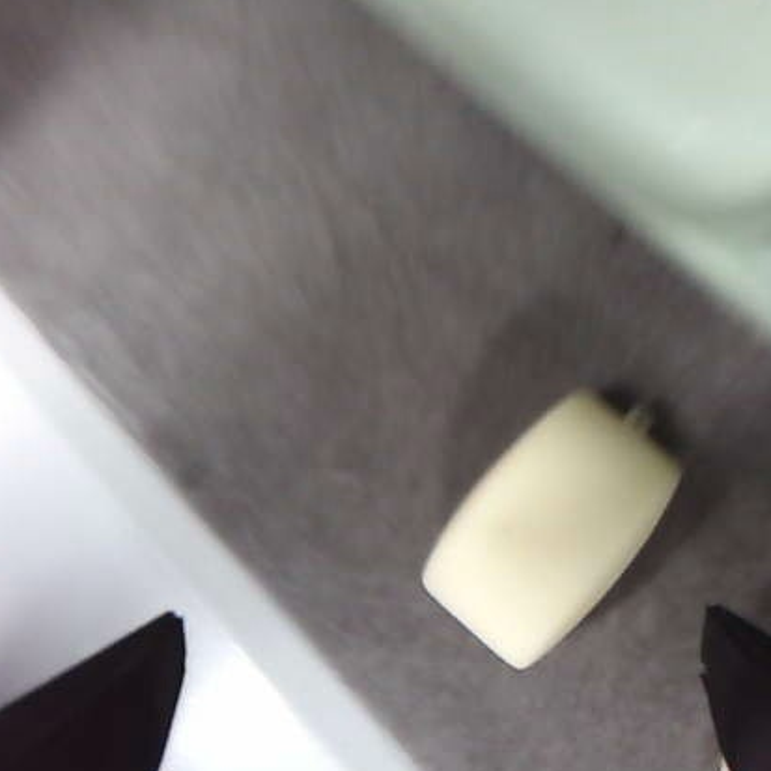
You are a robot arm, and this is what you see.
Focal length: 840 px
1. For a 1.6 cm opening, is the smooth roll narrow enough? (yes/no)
No.
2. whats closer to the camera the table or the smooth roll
The smooth roll.
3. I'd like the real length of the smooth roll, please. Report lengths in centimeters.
6.9 cm.
